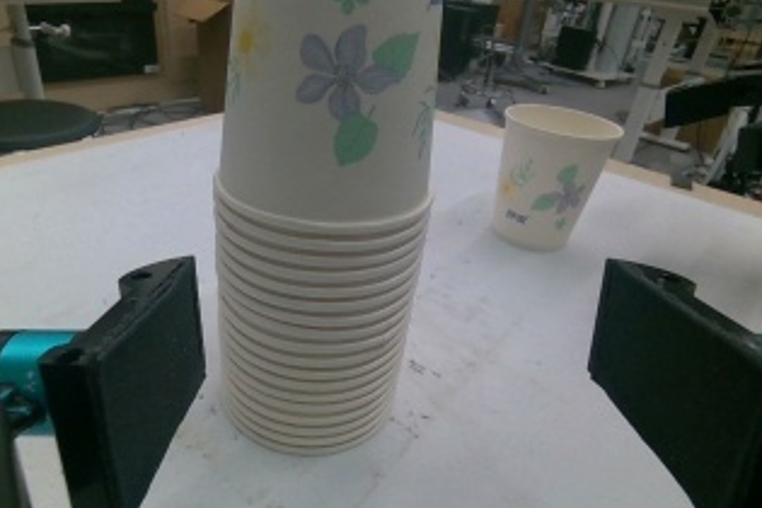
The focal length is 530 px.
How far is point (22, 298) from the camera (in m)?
0.26
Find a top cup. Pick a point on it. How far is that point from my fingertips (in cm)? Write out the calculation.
Where the fingertips would meet: pixel (395, 317), depth ≈ 11.4 cm
Top cup: pixel (330, 83), depth ≈ 13.2 cm
Forward = object depth − fingertip depth = 13.2 − 11.4 = 1.8 cm
Right of the fingertips ≈ -1.5 cm
Down from the fingertips ≈ -5.7 cm
Total distance = √(forward² + right² + down²) = √(1.8² + (-1.5)² + (-5.7)²) = 6.2 cm
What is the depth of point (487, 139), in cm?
57.1
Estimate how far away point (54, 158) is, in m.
0.40
